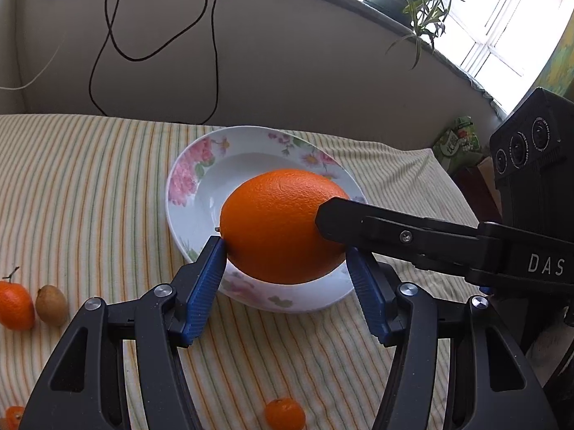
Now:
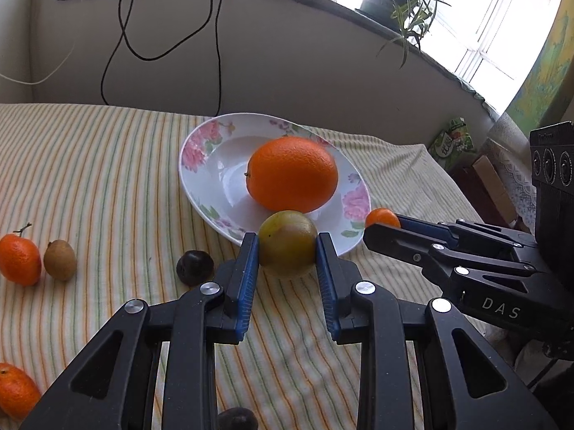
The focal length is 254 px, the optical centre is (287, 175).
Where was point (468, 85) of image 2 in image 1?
[477, 82]
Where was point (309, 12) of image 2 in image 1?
[315, 5]
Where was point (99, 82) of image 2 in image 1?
[87, 84]
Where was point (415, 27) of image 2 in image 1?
[430, 25]
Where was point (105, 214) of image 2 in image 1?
[92, 251]
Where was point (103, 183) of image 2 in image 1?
[88, 213]
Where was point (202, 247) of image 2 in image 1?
hidden
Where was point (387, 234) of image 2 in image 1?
moved
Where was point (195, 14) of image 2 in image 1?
[189, 6]
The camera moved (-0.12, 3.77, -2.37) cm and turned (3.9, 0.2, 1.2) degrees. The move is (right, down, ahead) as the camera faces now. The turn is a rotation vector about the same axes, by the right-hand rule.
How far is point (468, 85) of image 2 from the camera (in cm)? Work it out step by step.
Match in image 1: (477, 82)
Lens distortion: too large to triangulate
Estimated depth ~ 68.8 cm
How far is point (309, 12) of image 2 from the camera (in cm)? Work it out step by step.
Match in image 1: (315, 5)
Lens distortion: too large to triangulate
Estimated depth ~ 40.9 cm
